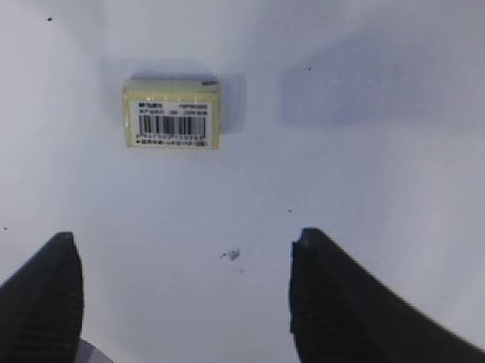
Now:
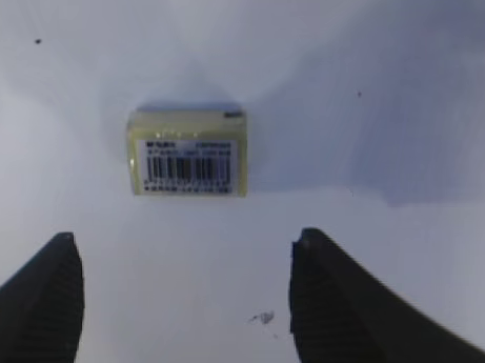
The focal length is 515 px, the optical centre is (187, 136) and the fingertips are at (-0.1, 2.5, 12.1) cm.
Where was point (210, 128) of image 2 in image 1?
[191, 94]
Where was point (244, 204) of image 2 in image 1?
[217, 153]
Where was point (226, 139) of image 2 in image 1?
[203, 102]
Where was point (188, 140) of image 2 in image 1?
[173, 102]
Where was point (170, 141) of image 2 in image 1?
[158, 103]
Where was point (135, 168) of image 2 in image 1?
[128, 125]
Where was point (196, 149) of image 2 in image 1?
[179, 110]
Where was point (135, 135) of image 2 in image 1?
[129, 97]
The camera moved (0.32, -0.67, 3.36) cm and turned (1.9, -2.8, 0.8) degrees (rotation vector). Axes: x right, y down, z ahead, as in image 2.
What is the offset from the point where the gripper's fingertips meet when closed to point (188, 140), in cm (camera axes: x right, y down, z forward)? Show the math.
Same point in image 1: (173, 102)
Lens distortion: small
Corrected for the turn = (173, 102) rotated by (-1.9, 2.8, -0.8) degrees = (198, 119)
Parallax in y = 119 - 140 = -21 px
Pixels from centre = 119 - 136 = -17 px
Depth = (focal length * move down - pixels from centre * move ahead) / parallax = (515 * (-0.67) - (-17) * 3.36) / (-21) = (-345.05 - (-57.12)) / (-21) = -287.93 / (-21) = 13.7 cm
Right of the camera = (x - centre x) * depth / focal length = (188 - 187) * 13.7 / 515 = 0.0 cm
Down from the camera = (y - centre y) * depth / focal length = (140 - 136) * 13.7 / 515 = 0.1 cm
Offset = (right, down, depth) - fingertips = (0.0, 0.1, 13.7) - (-0.1, 2.5, 12.1) = (0.1, -2.4, 1.6) cm
Between the fingers? no
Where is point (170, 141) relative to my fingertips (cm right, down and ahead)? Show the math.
Same point in image 1: (158, 103)
Lens distortion: small
Corrected for the turn = (158, 103) rotated by (-1.9, 2.8, -0.8) degrees = (183, 120)
Parallax in y = 120 - 141 = -21 px
Pixels from centre = 120 - 136 = -16 px
Depth = (focal length * move down - pixels from centre * move ahead) / parallax = (515 * (-0.67) - (-16) * 3.36) / (-21) = (-345.05 - (-53.76)) / (-21) = -291.29 / (-21) = 13.9 cm
Right of the camera = (x - centre x) * depth / focal length = (170 - 187) * 13.9 / 515 = -0.5 cm
Down from the camera = (y - centre y) * depth / focal length = (141 - 136) * 13.9 / 515 = 0.1 cm
Offset = (right, down, depth) - fingertips = (-0.5, 0.1, 13.9) - (-0.1, 2.5, 12.1) = (-0.4, -2.4, 1.8) cm
Between the fingers? no
